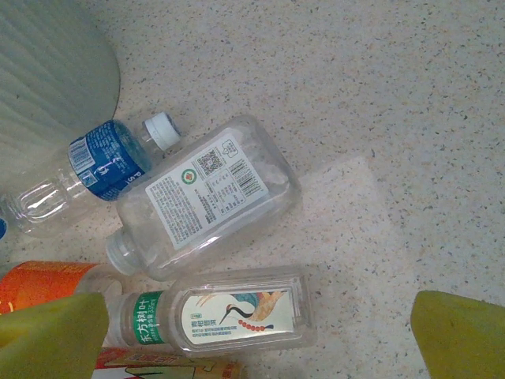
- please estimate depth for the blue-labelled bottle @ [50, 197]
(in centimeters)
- I'd estimate 25.8 centimeters.
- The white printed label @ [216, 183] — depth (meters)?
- The camera is 0.241 meters from the white printed label @ [216, 183].
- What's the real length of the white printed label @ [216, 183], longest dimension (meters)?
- It measures roughly 0.082 meters.
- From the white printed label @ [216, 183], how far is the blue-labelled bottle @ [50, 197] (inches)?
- About 5.7 inches, straight-line.
